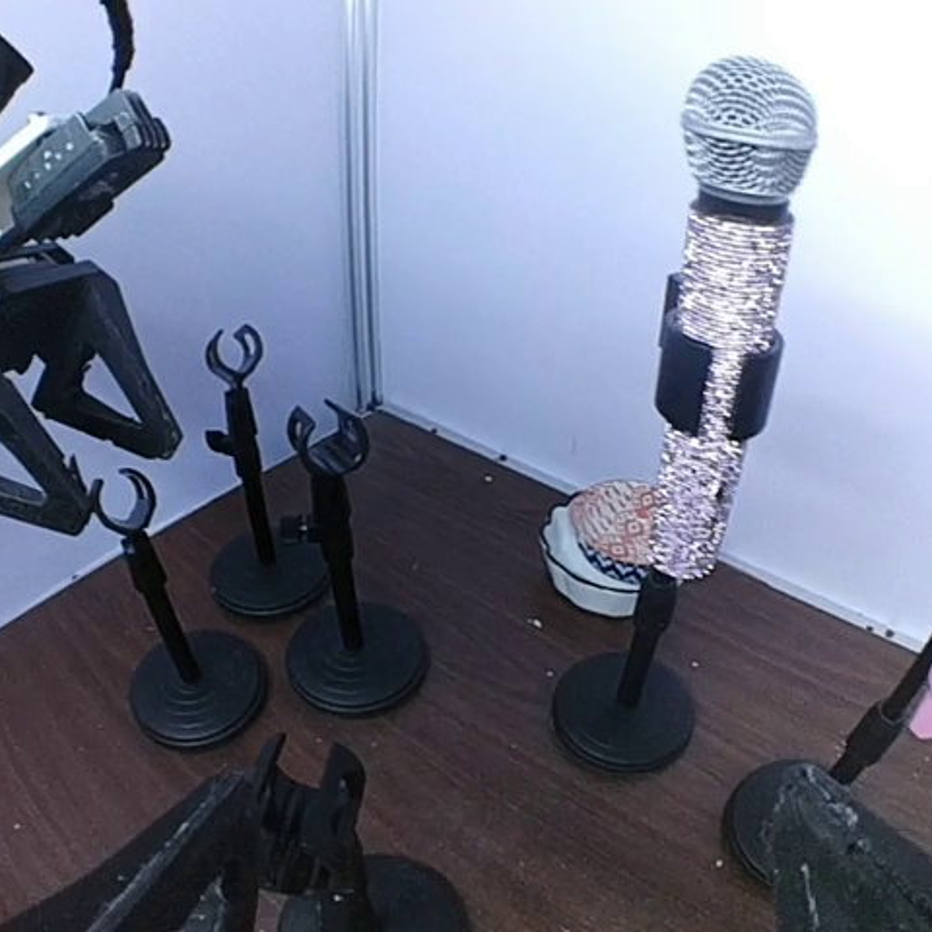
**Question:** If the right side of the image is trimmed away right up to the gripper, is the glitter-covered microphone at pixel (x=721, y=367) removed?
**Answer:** yes

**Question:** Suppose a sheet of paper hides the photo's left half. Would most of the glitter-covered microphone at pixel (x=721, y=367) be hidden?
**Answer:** no

